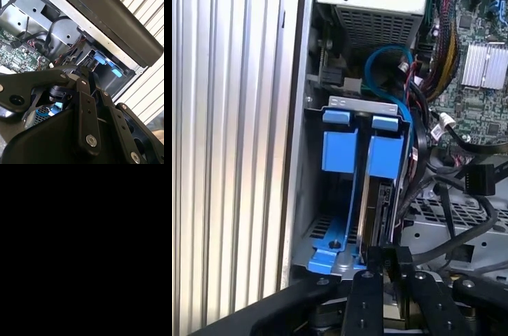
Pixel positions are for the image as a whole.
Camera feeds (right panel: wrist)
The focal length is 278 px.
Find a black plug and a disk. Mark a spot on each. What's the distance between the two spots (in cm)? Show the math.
Black plug: pixel (480, 178), depth: about 12.2 cm
Disk: pixel (376, 202), depth: about 19.2 cm
Gap across the image: about 4.6 cm
Depth gap = 19.2 - 12.2 = 7.0 cm
Straight-line distance = sqrt(gap across the image^2 + depth gap^2) = sqrt(4.6^2 + 7.0^2) = 8.4 cm
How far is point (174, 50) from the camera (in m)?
0.322
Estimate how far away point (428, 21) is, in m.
0.266
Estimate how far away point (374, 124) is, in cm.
17.2
